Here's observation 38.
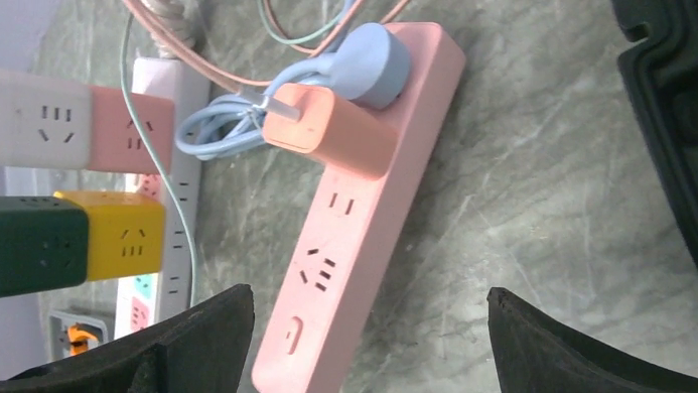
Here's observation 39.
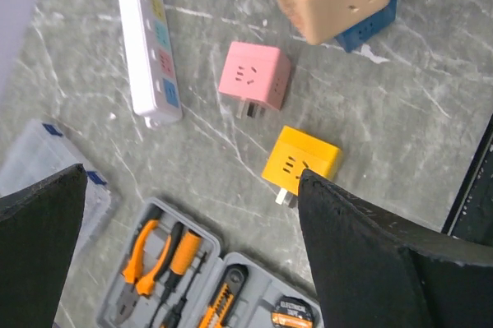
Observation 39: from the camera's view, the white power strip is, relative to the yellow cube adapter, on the left.
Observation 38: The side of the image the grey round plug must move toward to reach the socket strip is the left.
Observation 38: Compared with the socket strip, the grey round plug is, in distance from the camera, closer.
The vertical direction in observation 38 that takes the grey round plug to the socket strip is down.
